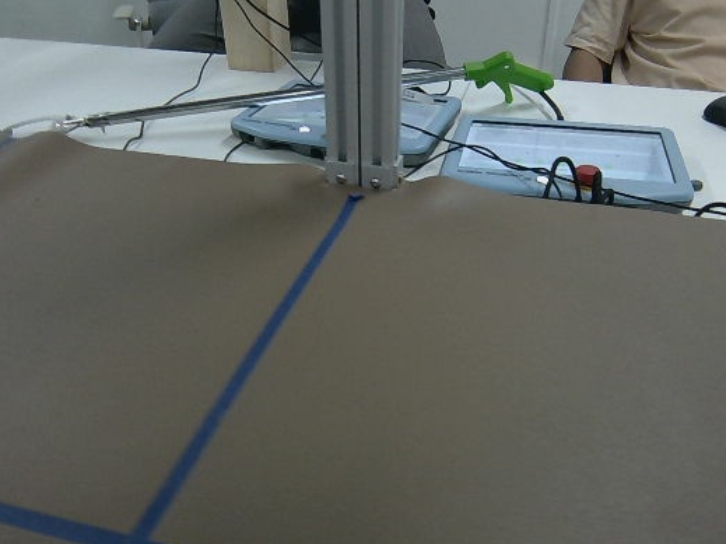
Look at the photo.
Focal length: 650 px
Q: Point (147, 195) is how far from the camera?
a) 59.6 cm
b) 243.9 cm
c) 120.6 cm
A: a
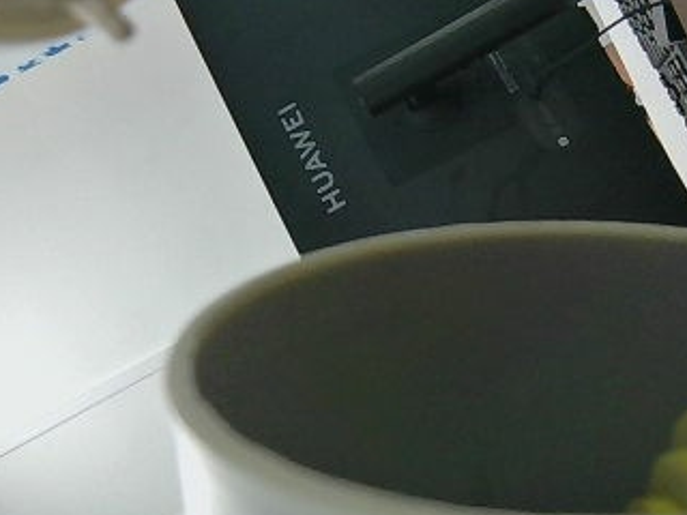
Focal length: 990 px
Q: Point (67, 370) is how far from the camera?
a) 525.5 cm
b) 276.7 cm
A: b
